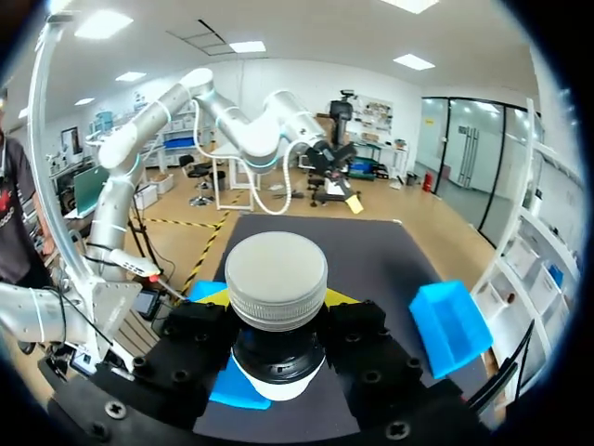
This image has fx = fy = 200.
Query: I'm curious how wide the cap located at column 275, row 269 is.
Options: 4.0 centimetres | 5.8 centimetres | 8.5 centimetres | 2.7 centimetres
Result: 4.0 centimetres
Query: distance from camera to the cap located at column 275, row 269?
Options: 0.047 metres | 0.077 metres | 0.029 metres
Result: 0.077 metres
